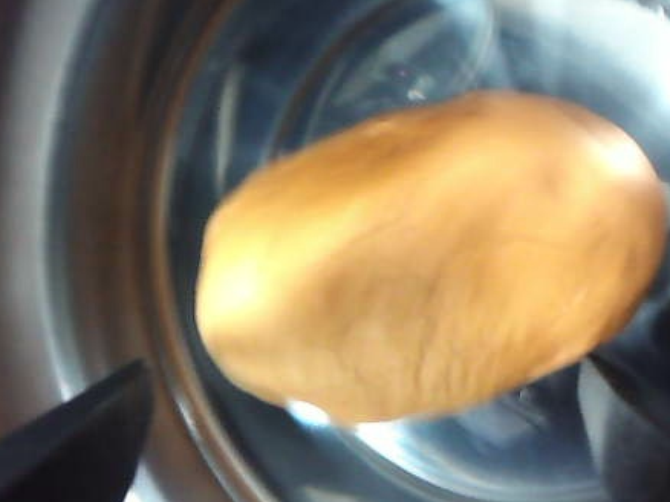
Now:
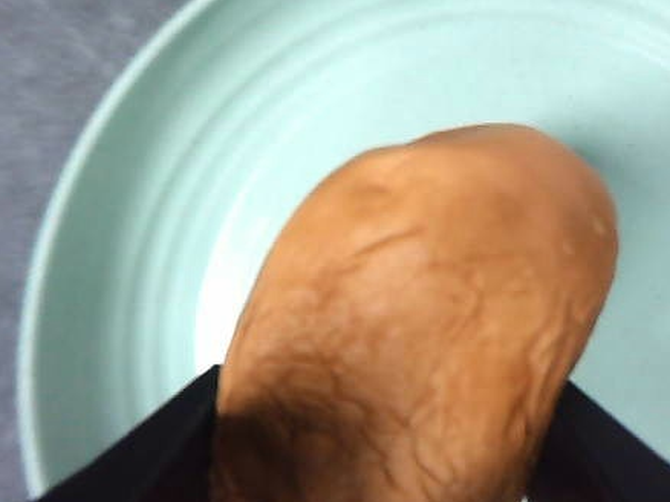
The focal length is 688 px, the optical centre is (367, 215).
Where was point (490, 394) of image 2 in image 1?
moved
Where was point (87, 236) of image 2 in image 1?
out of view
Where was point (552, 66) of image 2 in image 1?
out of view
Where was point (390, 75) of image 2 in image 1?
out of view
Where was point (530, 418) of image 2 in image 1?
on the gripper
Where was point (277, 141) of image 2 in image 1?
out of view
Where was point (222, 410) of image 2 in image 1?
on the gripper
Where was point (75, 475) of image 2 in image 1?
on the gripper
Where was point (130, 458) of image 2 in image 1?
on the gripper
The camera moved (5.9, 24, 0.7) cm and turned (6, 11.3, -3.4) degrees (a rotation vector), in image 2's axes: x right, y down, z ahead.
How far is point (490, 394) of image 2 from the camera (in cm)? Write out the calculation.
Match in image 1: it moved, so can't triangulate
Depth ≈ 8.1 cm
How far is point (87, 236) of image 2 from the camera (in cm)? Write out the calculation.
Match in image 1: out of view, so can't triangulate
Depth ≈ 16.0 cm
